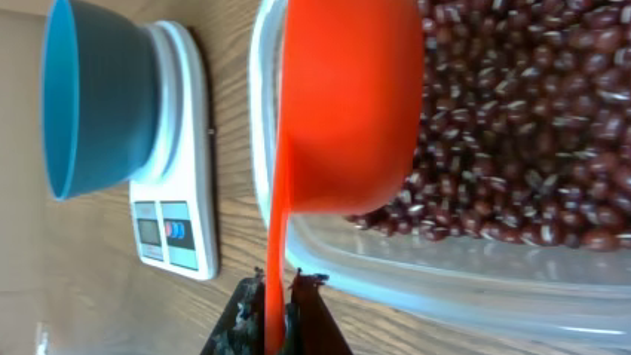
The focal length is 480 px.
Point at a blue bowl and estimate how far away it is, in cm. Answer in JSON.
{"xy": [101, 72], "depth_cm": 33.7}
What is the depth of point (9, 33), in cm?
103.2
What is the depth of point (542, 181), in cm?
14.4
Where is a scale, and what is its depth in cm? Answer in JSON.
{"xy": [169, 184], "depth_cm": 40.1}
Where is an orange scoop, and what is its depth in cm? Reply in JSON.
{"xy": [351, 54], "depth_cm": 9.4}
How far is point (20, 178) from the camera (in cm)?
106.2
